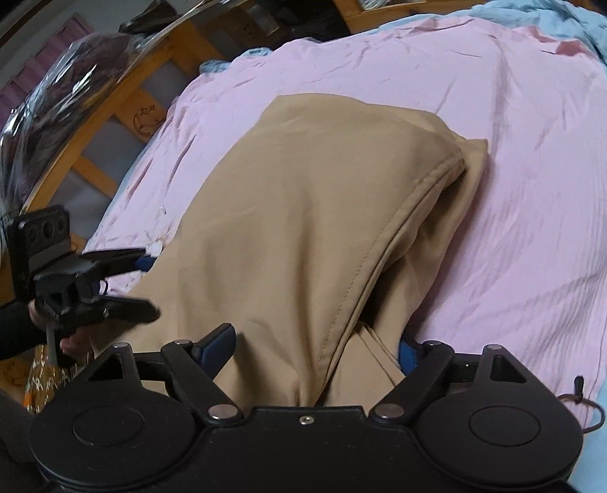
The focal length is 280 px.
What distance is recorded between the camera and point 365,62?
0.343 metres

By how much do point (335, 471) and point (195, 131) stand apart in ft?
1.932

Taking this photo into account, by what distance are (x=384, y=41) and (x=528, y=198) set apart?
37.1 centimetres

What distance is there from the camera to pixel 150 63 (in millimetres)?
600

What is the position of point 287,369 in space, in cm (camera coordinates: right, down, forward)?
(-0.8, 4.6, 11.4)

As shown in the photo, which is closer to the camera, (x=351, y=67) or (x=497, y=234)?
(x=497, y=234)

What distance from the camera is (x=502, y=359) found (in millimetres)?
70

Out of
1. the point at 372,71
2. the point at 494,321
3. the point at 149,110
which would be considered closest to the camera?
the point at 494,321

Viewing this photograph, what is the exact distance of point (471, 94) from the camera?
0.217 m

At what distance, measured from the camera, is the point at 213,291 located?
0.505 ft

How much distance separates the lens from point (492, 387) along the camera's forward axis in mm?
55

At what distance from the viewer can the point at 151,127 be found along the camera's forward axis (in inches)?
27.04

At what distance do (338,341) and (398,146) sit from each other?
96mm

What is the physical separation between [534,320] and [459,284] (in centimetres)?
5.3

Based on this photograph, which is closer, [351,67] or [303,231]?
[303,231]

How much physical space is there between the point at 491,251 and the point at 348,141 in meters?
0.109

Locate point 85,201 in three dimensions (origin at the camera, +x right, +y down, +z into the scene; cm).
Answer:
(-63.8, -17.1, 61.9)

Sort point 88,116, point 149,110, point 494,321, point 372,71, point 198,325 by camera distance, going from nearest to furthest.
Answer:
point 494,321 < point 198,325 < point 372,71 < point 88,116 < point 149,110

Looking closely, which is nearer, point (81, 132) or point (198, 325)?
point (198, 325)

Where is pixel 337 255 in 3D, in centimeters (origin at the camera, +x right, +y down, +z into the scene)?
(1.3, -0.3, 12.4)

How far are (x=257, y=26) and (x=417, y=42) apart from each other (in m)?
0.860

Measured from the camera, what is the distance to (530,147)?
16.3 cm

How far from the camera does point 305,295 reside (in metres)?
0.127
